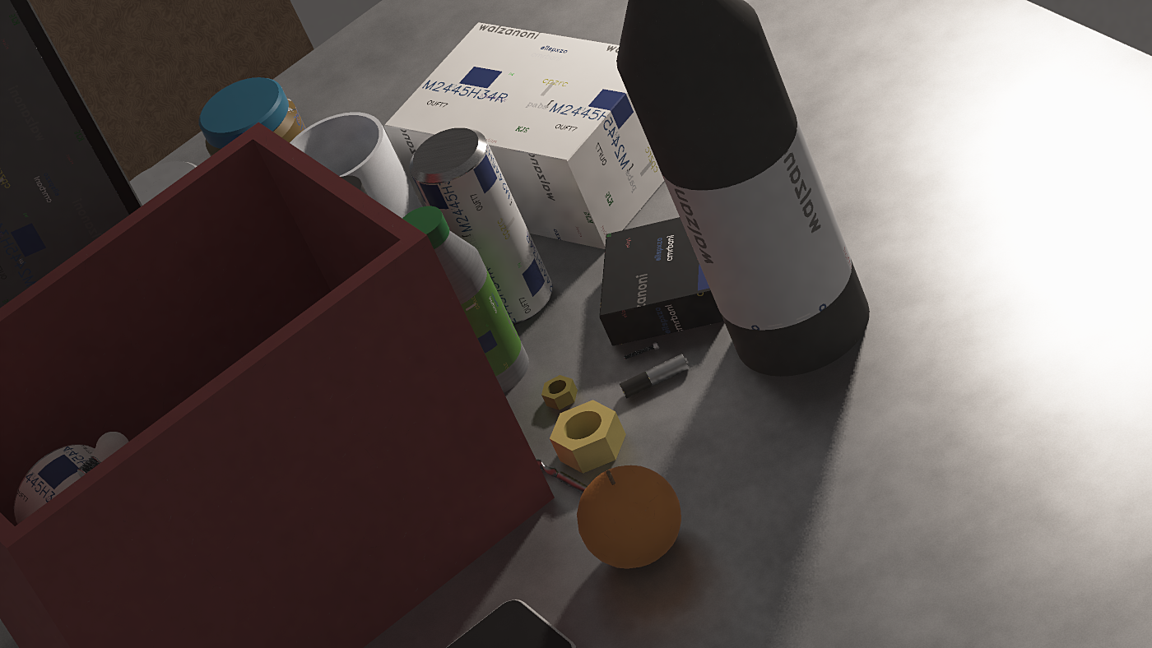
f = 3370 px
Seen from the camera, the box at [653, 284] lies at a depth of 2.16 m.
Measured point to point, the nut at [559, 392] and the can at [483, 215] are 0.13 m apart.
The nut at [559, 392] lies at roughly 2.14 m from the camera.
The depth of the can at [483, 215] is 2.16 m.
The real-world distance between the box at [653, 284] and point [295, 553] is approximately 0.32 m.
The distance separating point [763, 192] and point [71, 7] is roughly 2.16 m.
As the crow flies, point [824, 329] to point [458, 66] is 0.39 m.
The distance between the lens and point [365, 2] is 4.32 m.
